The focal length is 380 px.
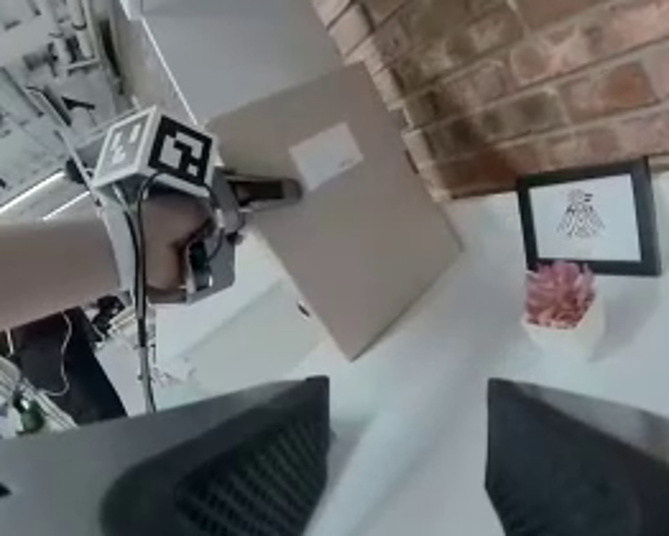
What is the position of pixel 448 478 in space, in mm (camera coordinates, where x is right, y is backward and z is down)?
(78, -270, 159)

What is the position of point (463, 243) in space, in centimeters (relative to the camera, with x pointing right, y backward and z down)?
(19.0, -55.3, -3.3)

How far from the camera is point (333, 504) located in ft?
1.02

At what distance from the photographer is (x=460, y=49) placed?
1.418 feet

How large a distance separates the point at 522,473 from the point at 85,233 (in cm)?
32.7

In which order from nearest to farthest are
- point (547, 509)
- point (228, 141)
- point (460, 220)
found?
point (547, 509), point (228, 141), point (460, 220)

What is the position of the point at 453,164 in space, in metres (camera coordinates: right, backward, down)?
(0.188, -0.583, -0.164)

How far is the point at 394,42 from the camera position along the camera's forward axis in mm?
516

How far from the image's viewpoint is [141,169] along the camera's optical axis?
0.29 meters

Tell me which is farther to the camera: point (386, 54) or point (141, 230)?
point (386, 54)

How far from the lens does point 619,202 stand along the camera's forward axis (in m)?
0.29

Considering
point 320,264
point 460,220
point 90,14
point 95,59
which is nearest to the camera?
point 320,264

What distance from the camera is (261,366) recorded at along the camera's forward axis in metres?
1.09

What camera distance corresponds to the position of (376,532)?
0.27 meters

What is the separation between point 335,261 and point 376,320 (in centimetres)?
9.8

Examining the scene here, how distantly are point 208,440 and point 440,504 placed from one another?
0.25 m

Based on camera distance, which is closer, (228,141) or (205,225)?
(205,225)

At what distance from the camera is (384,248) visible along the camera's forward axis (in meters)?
0.51

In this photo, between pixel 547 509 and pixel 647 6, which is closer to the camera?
pixel 547 509

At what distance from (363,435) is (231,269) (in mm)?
198

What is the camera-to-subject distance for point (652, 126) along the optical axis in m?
0.29

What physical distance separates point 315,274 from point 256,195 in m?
0.14

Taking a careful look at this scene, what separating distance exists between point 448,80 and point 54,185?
556.5 cm
